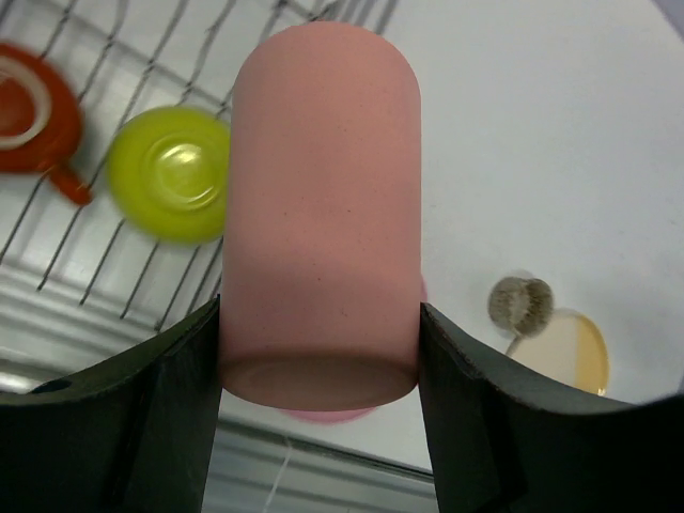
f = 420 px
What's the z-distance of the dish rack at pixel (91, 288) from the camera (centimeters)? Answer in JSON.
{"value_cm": 34.0}
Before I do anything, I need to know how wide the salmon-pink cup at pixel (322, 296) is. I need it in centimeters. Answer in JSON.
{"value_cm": 6.0}
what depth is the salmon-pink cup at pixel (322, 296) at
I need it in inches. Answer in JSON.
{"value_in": 4.2}
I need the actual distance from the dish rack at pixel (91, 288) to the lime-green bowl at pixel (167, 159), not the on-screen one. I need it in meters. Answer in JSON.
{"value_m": 0.139}
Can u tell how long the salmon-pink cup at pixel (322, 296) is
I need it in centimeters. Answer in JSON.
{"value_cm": 12.3}
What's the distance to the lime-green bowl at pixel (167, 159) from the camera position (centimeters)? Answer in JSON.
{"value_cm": 28.0}
